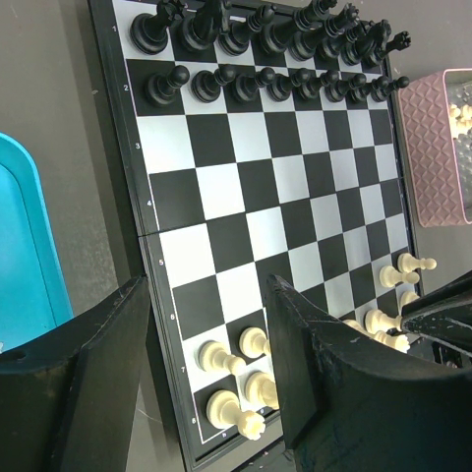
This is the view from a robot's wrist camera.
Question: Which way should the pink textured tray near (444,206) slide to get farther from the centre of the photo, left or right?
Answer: Right.

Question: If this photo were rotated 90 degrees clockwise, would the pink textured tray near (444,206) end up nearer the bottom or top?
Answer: Bottom.

